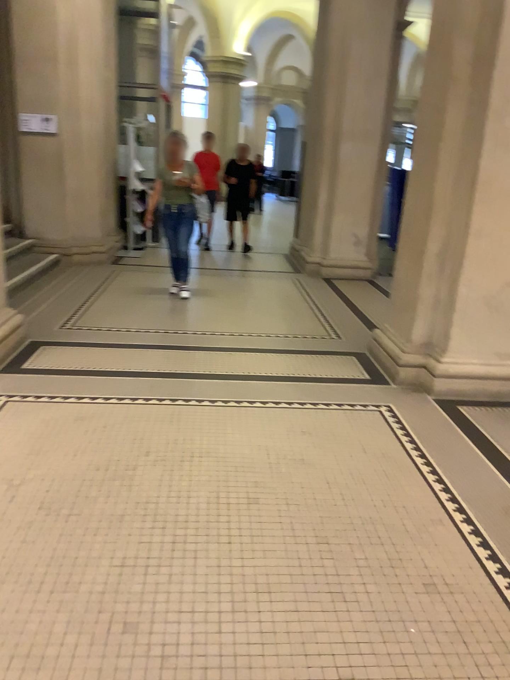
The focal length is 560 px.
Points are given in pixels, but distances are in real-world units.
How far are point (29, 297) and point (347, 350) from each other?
9.24ft

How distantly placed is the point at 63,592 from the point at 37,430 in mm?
1248

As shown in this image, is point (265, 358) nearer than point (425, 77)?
No

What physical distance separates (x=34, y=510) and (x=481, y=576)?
1.78m

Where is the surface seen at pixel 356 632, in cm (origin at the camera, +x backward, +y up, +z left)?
(-181, -96, -33)

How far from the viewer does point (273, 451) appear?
2947 millimetres

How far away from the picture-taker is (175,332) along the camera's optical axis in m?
4.66

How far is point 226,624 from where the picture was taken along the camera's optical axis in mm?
1816

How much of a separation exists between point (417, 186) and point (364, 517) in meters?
2.35

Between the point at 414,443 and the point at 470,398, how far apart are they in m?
0.89

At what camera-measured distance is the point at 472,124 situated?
11.7ft

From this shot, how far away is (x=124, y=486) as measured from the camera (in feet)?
8.33

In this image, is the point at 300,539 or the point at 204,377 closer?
the point at 300,539

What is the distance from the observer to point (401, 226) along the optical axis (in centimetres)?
400

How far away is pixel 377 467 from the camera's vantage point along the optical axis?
9.36 feet

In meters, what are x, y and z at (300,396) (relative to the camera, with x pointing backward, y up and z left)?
(-3.67, -0.41, -0.30)

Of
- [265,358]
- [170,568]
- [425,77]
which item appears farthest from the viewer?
[265,358]

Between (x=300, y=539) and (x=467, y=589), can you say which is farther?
(x=300, y=539)

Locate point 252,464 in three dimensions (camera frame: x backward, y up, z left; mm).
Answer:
(-2801, -656, 8)

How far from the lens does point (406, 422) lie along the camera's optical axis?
3379 millimetres

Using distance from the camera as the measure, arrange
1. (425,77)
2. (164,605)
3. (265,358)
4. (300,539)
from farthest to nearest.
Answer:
(265,358) > (425,77) > (300,539) > (164,605)

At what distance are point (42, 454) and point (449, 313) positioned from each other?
8.72 ft

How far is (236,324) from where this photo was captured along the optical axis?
489 centimetres
